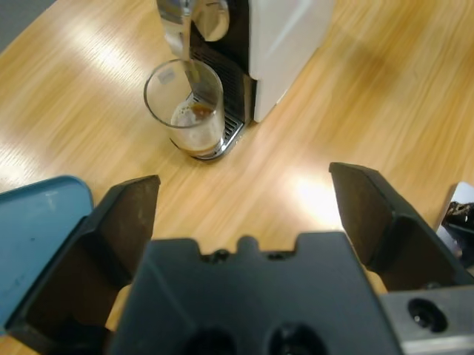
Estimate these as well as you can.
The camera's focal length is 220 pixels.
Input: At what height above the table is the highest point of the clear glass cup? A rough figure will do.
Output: About 104 mm
